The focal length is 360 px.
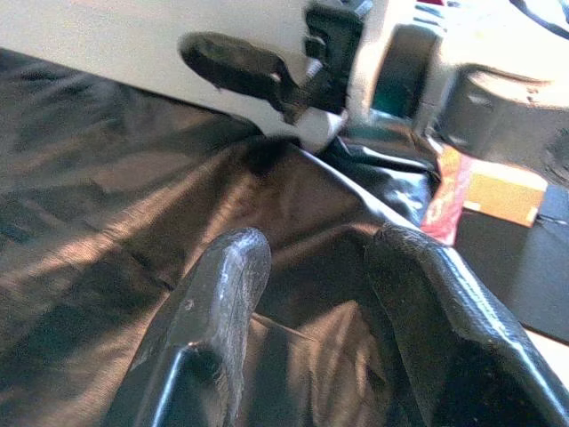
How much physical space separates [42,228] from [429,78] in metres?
0.194

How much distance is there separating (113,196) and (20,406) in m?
0.100

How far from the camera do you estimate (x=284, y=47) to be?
198 mm

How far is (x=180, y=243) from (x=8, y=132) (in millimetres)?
150

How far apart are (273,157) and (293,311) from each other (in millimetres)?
103

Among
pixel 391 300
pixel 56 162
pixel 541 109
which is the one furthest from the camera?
pixel 56 162

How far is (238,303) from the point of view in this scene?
7.3 cm

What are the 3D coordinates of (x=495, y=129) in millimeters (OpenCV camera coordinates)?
(90, -36, 156)

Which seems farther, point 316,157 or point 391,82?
point 316,157

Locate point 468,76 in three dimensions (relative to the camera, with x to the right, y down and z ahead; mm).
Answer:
(75, -57, 150)

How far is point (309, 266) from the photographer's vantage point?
6.90 inches

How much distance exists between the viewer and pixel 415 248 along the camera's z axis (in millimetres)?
78

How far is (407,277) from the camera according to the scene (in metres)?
0.079

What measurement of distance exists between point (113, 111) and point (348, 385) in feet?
0.744

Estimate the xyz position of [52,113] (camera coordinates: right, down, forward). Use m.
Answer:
(-0.161, -0.068, 0.241)

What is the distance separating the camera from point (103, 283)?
15.9 cm

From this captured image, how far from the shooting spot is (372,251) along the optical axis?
0.100 metres

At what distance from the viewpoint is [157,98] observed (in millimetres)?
262

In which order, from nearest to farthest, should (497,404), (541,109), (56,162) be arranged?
1. (497,404)
2. (541,109)
3. (56,162)

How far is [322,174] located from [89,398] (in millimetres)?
149

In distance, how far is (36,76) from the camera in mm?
266

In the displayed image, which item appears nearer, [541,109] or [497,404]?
[497,404]

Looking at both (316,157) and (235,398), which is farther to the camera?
(316,157)
